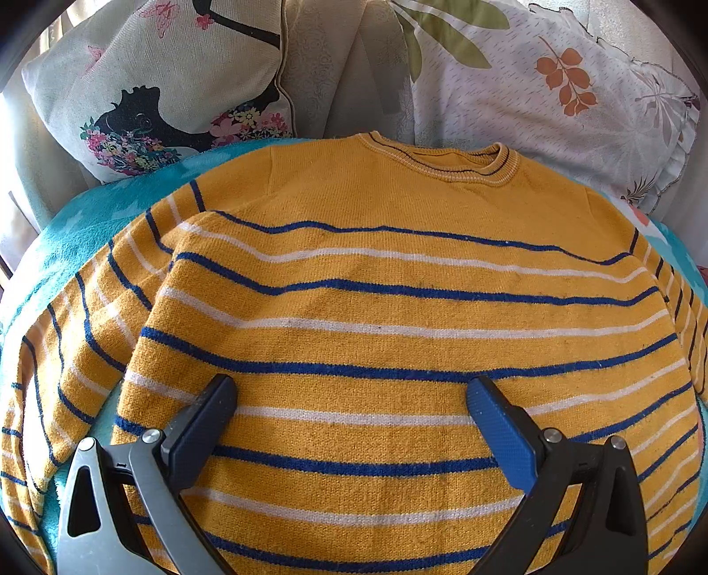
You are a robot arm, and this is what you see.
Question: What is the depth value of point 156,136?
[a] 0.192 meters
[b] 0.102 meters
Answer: a

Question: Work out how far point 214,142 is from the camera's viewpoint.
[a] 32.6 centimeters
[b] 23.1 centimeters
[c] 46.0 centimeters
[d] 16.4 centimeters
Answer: b

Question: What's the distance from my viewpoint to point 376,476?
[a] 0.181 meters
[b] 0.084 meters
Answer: b

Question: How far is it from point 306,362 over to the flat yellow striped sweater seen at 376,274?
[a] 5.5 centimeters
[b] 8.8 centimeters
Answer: a

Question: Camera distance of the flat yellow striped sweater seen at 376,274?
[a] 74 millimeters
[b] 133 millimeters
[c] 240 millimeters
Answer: b

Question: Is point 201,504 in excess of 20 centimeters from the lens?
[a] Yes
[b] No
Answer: b

